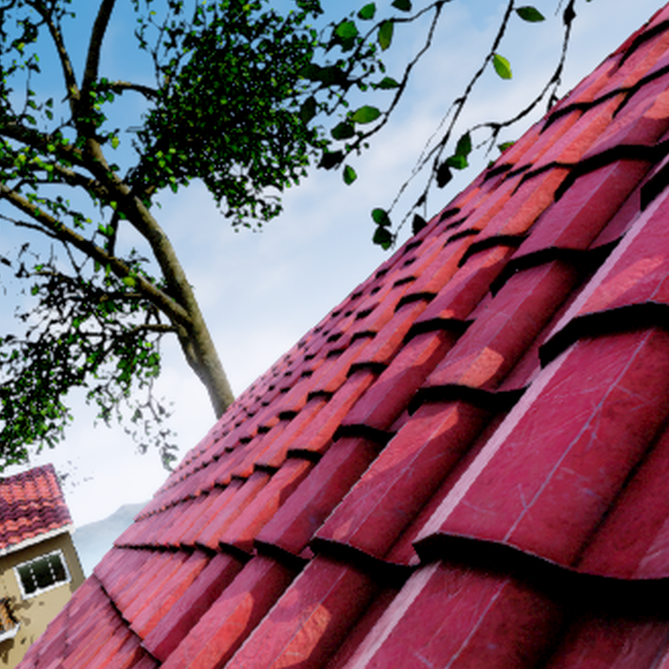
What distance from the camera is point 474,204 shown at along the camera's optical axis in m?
4.04

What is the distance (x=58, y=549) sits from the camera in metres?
24.7

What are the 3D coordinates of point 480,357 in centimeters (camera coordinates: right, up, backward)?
(34, -7, -167)

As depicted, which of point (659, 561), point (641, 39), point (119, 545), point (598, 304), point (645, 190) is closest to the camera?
point (659, 561)

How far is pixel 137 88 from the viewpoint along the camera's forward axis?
83.9ft

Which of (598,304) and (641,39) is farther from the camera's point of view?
(641,39)

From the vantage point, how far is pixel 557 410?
3.62 ft

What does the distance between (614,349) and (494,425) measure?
0.42 m

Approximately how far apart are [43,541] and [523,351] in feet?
89.9

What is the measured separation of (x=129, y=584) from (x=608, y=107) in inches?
146

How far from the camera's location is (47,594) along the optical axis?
24002mm

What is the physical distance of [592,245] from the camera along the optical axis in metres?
1.82

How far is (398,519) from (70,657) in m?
3.47

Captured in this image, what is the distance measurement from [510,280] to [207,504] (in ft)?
8.69

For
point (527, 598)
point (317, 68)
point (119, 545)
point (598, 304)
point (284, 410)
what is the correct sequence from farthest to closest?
1. point (119, 545)
2. point (317, 68)
3. point (284, 410)
4. point (598, 304)
5. point (527, 598)

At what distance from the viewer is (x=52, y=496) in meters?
26.9

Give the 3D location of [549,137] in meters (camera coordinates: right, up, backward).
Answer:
(1.03, 0.94, -3.60)

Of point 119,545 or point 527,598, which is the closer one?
point 527,598

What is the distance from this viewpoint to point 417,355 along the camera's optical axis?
2.28m

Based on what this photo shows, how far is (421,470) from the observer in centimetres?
150

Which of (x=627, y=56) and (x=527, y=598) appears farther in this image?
(x=627, y=56)

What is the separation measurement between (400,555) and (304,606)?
0.79ft

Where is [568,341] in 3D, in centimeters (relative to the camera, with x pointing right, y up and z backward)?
(43, -3, -132)
